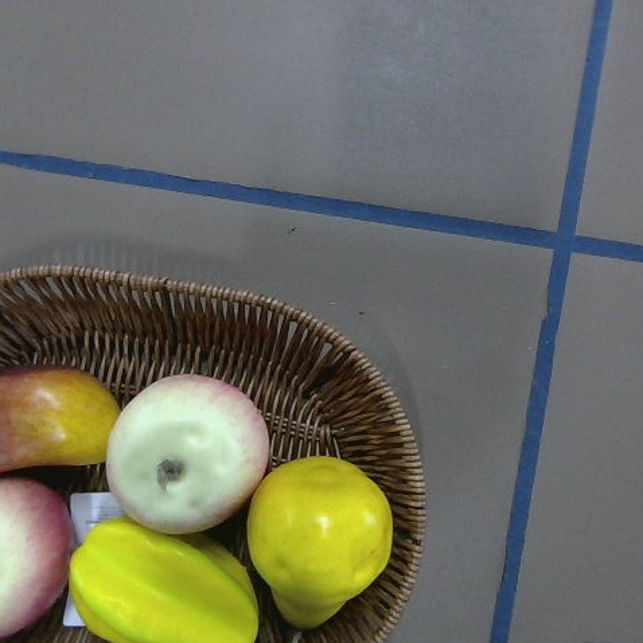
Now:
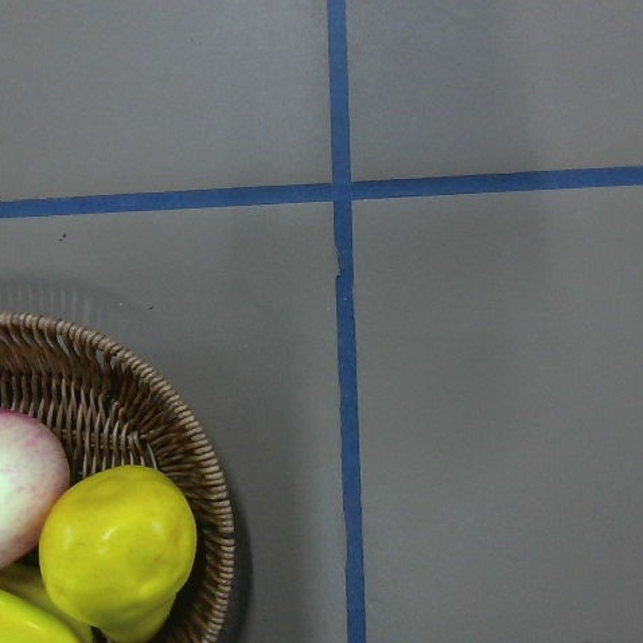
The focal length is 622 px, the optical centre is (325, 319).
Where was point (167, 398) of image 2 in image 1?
[388, 403]
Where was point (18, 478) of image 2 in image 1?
[248, 450]
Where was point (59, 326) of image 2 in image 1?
[300, 315]
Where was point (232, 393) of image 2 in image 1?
[421, 408]
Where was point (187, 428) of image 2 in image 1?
[401, 434]
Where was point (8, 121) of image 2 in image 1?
[261, 113]
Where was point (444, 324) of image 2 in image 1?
[636, 385]
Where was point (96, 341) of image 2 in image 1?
[332, 336]
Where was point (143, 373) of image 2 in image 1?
[370, 375]
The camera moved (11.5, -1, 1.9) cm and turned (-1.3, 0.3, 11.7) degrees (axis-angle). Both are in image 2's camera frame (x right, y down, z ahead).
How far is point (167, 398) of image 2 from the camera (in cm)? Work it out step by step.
Match in image 1: (388, 403)
Lens distortion: small
Without the rotation = (388, 403) rotated by (1.3, -0.3, -11.7) degrees = (399, 375)
Disparity in x = 399 − 167 = 232 px
Pixels from centre = 399 − 325 = 74 px
Depth = (focal length × move right − pixels from centre × move ahead) ÷ disparity = (622 × 11.5 − 74 × 1.9) ÷ 232 = (7153 − 140.6) ÷ 232 = 7012.4 ÷ 232 = 30.2 cm
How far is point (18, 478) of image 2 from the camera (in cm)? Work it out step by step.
Match in image 1: (248, 450)
Lens distortion: small
Without the rotation = (248, 450) rotated by (1.3, -0.3, -11.7) degrees = (272, 449)
Disparity in x = 272 − 18 = 254 px
Pixels from centre = 272 − 325 = -53 px
Depth = (focal length × move right − pixels from centre × move ahead) ÷ disparity = (622 × 11.5 − (-53) × 1.9) ÷ 254 = (7153 − (-100.7)) ÷ 254 = 7253.7 ÷ 254 = 28.6 cm
